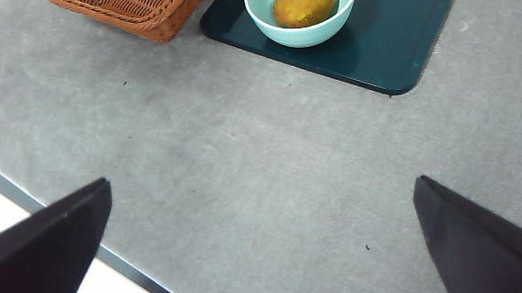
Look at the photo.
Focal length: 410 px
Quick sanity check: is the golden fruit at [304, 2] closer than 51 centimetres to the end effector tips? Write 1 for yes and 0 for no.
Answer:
1
